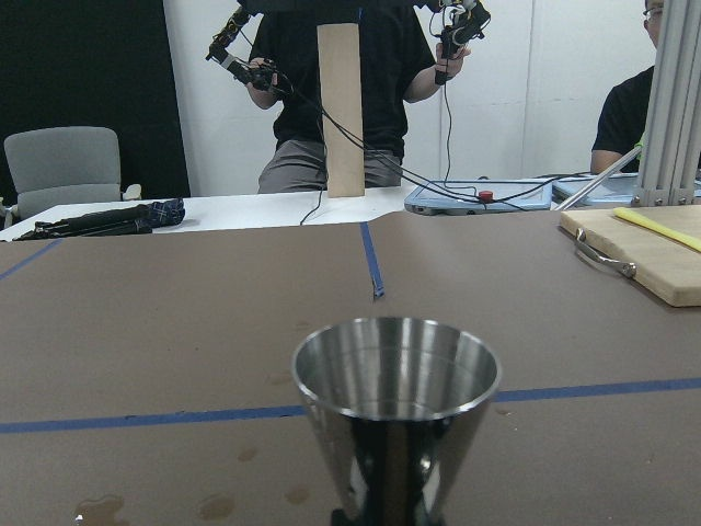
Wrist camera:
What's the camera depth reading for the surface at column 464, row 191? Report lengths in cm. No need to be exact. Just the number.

113

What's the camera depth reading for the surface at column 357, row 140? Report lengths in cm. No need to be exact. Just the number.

124

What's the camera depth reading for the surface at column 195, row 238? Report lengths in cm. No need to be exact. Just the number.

66

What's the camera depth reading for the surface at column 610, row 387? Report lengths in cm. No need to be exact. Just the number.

31

